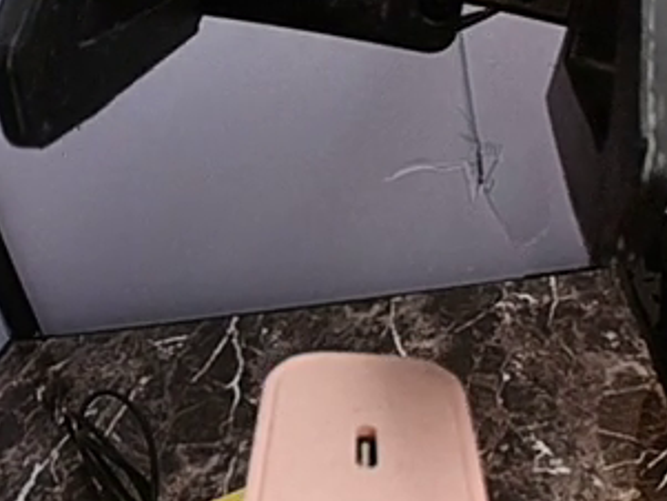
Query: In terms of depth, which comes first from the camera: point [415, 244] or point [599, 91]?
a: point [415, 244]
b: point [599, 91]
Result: b: point [599, 91]
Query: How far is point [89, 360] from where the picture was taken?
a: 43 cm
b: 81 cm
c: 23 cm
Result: b: 81 cm
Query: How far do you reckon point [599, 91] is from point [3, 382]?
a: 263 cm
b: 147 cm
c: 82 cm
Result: c: 82 cm
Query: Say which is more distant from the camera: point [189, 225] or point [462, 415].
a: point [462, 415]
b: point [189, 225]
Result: b: point [189, 225]
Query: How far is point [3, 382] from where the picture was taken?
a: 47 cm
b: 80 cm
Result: b: 80 cm
